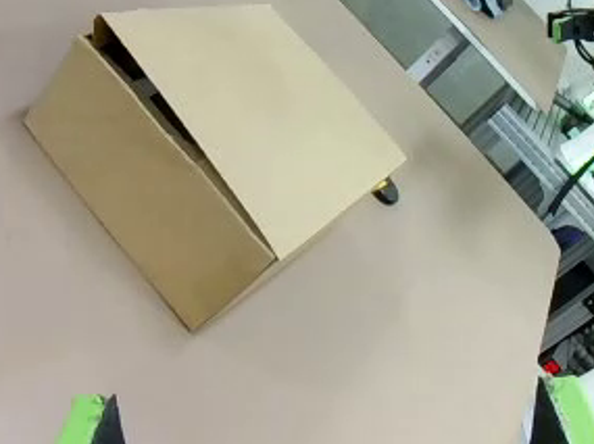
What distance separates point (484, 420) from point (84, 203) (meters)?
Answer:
About 0.380 metres, straight-line.
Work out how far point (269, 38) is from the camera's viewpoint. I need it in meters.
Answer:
0.610 metres from the camera.
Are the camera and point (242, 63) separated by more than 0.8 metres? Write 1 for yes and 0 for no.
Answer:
0
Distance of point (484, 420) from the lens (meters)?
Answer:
Estimated at 0.624 metres.
